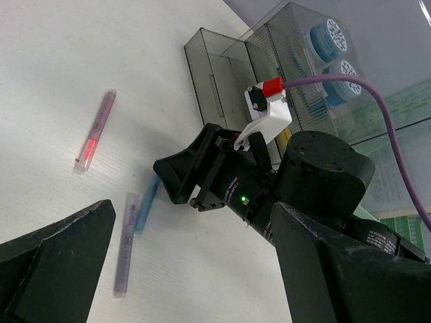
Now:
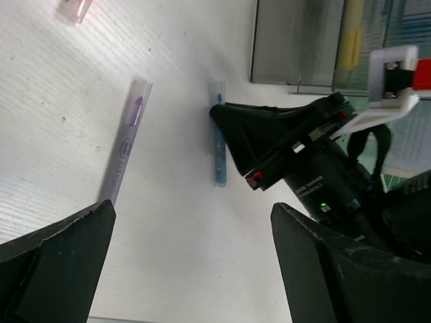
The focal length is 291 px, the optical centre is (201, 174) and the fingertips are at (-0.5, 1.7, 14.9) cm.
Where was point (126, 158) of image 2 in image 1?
[130, 247]
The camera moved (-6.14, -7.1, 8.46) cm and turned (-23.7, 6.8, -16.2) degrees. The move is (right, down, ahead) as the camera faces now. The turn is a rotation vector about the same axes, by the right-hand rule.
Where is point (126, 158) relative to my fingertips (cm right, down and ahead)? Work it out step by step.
Same point in image 1: (130, 247)
Lens distortion: small
Without the rotation = (130, 247) rotated by (23.7, -6.8, 16.2) degrees = (91, 98)
Disparity in y = 98 - 158 = -60 px
Pixels from centre = 98 - 174 = -76 px
Depth = (focal length * move down - pixels from centre * move ahead) / disparity = (291 * (-7.1) - (-76) * 8.46) / (-60) = (-2066.1 - (-642.96)) / (-60) = -1423.14 / (-60) = 23.7 cm
Right of the camera = (x - centre x) * depth / focal length = (126 - 201) * 23.7 / 291 = -6.1 cm
Down from the camera = (y - centre y) * depth / focal length = (158 - 174) * 23.7 / 291 = -1.3 cm
From the fingertips = (right, down, depth) - fingertips = (-6.1, -1.3, 23.7) - (-0.5, 1.7, 14.9) = (-5.6, -3.0, 8.8) cm
Would the fingertips close on that exact spot? no
